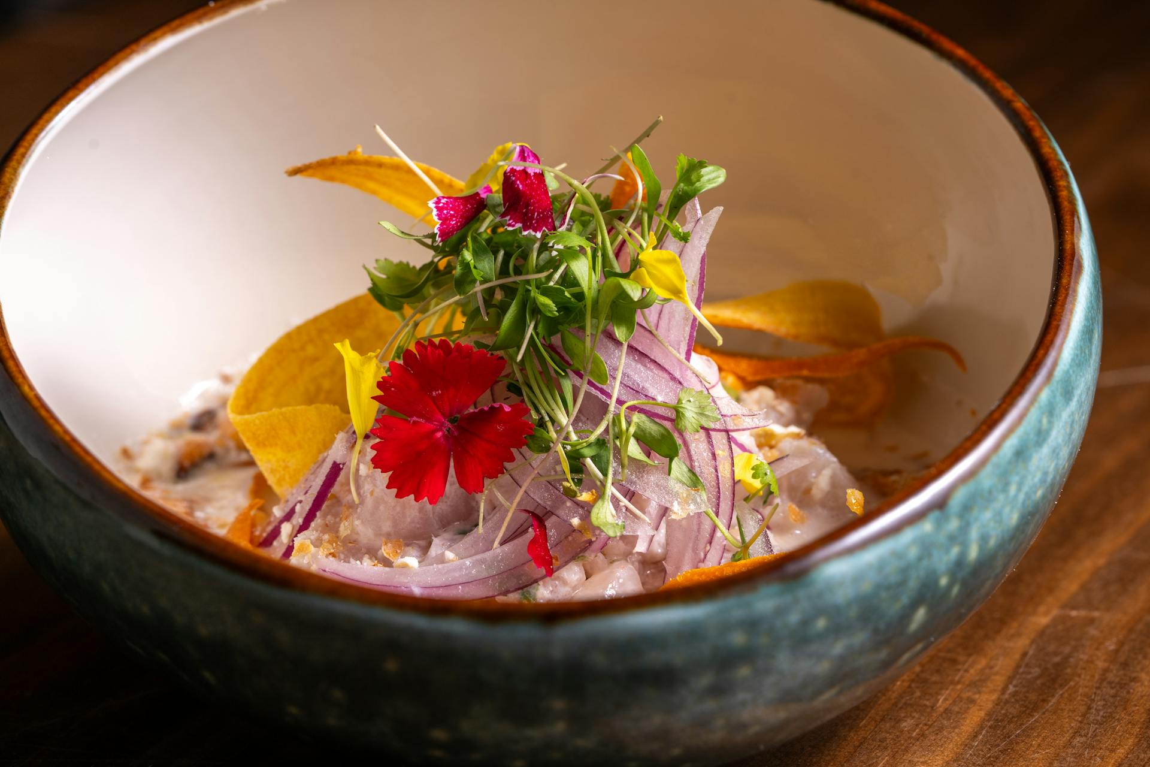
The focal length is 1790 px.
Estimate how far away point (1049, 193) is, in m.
0.33
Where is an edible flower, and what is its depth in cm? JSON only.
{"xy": [444, 421], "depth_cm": 30.1}
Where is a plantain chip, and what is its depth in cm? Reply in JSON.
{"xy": [303, 390], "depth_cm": 36.9}
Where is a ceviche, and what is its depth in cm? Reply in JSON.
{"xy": [535, 397], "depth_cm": 30.7}
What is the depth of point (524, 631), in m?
0.24
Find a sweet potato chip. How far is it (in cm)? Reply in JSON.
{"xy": [823, 361], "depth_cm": 36.3}
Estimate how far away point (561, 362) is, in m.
0.31
